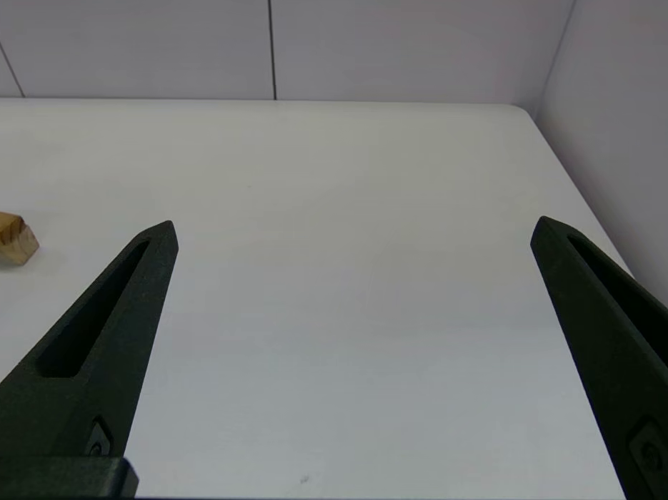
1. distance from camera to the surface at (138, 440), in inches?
About 11.8 inches
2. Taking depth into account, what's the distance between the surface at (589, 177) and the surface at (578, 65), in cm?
About 14.8 centimetres
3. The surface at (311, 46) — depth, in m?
About 0.629 metres
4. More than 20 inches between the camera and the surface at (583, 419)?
No
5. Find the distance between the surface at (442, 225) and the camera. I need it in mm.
About 485 millimetres
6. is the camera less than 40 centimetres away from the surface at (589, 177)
No
